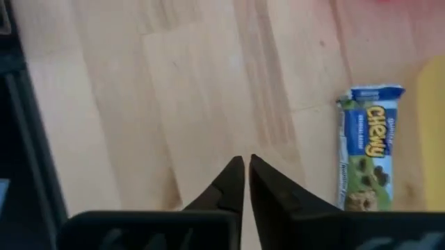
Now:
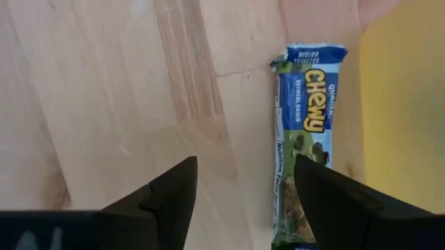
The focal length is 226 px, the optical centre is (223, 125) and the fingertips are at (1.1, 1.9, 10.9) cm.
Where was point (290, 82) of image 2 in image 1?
[354, 116]
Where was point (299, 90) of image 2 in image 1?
[362, 123]
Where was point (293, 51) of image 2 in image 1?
[357, 92]
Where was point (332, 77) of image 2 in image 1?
[391, 112]
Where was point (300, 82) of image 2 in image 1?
[363, 117]
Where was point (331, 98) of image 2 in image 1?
[391, 130]
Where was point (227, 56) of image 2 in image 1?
[299, 95]
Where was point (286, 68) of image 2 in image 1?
[350, 105]
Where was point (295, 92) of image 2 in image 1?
[358, 125]
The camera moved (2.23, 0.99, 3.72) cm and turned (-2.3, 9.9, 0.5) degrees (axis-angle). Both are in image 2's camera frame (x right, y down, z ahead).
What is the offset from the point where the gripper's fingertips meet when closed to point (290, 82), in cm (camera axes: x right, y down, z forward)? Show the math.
In image 1: (354, 116)
Lens distortion: small
With the camera's turn undone = (354, 116) rotated by (2.3, -9.9, -0.5) degrees = (306, 107)
Disparity in y = 107 - 82 = 25 px
Pixels from centre = 107 - 125 = -18 px
Depth = (focal length · move down - pixels from centre · move ahead) / disparity = (226 · 0.99 - (-18) · 3.72) / 25 = (223.74 - (-66.96)) / 25 = 290.7 / 25 = 11.6 cm
Right of the camera = (x - centre x) · depth / focal length = (290 - 223) · 11.6 / 226 = 3.4 cm
Down from the camera = (y - centre y) · depth / focal length = (82 - 125) · 11.6 / 226 = -2.2 cm
From the fingertips = (right, down, depth) - fingertips = (3.4, -2.2, 11.6) - (1.1, 1.9, 10.9) = (2.3, -4.1, 0.7) cm
Is that point where the fingertips would close? no
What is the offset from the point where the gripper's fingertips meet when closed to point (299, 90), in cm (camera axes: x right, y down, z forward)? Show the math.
In image 1: (362, 123)
Lens distortion: small
With the camera's turn undone = (362, 123) rotated by (2.3, -9.9, -0.5) degrees = (313, 113)
Disparity in y = 113 - 90 = 23 px
Pixels from centre = 113 - 125 = -12 px
Depth = (focal length · move down - pixels from centre · move ahead) / disparity = (226 · 0.99 - (-12) · 3.72) / 23 = (223.74 - (-44.64)) / 23 = 268.38 / 23 = 11.7 cm
Right of the camera = (x - centre x) · depth / focal length = (299 - 223) · 11.7 / 226 = 3.9 cm
Down from the camera = (y - centre y) · depth / focal length = (90 - 125) · 11.7 / 226 = -1.8 cm
From the fingertips = (right, down, depth) - fingertips = (3.9, -1.8, 11.7) - (1.1, 1.9, 10.9) = (2.8, -3.7, 0.8) cm
Is that point where the fingertips would close? no
